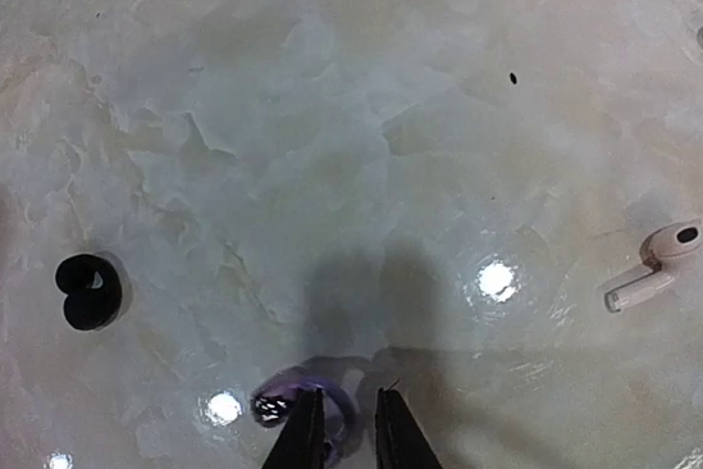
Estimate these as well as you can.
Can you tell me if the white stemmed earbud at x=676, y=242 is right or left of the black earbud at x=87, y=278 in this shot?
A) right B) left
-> A
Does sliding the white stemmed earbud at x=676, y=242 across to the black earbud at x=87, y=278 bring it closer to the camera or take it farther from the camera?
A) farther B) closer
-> A
